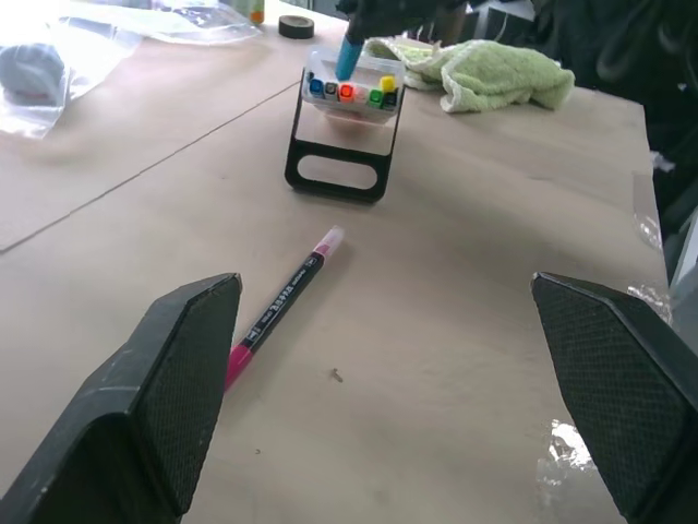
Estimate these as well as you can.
### Measure the straight-line distance from the spot at (x=372, y=460) to the pen holder @ (x=339, y=137). Measure in m. Digits only.
0.275

### How far away does the pen holder @ (x=339, y=137) sit from the point where this was shot? Measure in m. Digits only.
0.376

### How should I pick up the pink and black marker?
Grip it gently across the middle of its barrel, with the jaws on either side of it.

### What depth does the camera see the spot at (x=288, y=406) at? Measure in m. Digits only.
0.192

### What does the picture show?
A gripper's two dark jaws are open above a table with a pink and black marker, a holder of colourful markers and a green cloth.

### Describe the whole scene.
A pink and black marker lies on a light brown covered table between two dark gripper jaws. Behind it is a clear and black case holding markers with colourful ends, with a blue-tipped object just above it. A crumpled green cloth, a roll of dark tape and some clear plastic bags sit toward the back.

